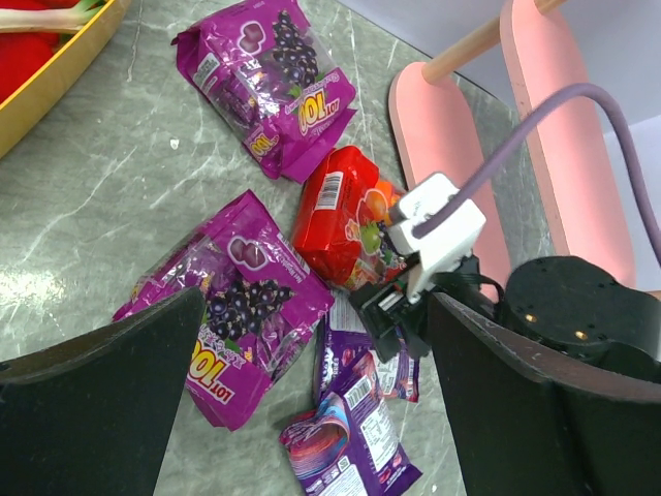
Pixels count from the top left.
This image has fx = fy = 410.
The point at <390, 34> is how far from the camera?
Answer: It's about 60.3 centimetres away.
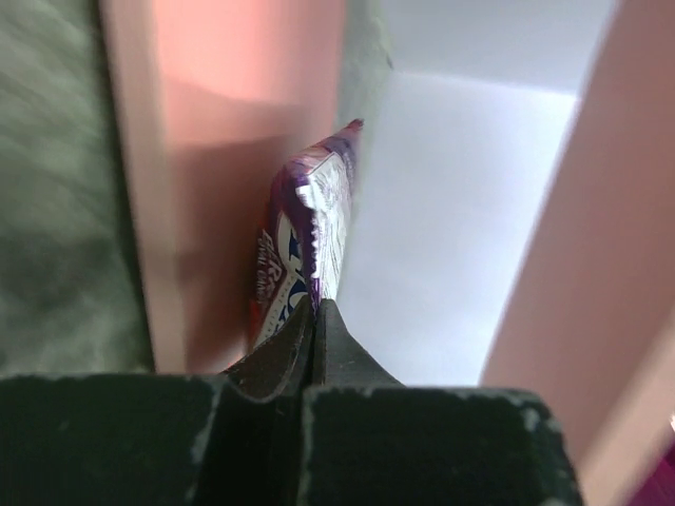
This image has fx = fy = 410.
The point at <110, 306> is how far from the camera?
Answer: It's about 15.9 centimetres away.
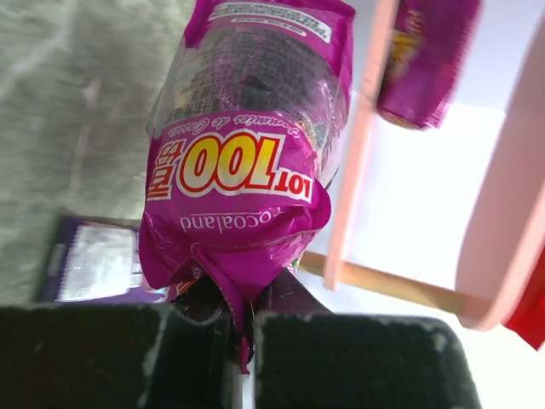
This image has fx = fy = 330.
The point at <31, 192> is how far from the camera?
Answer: It's about 22.1 centimetres away.
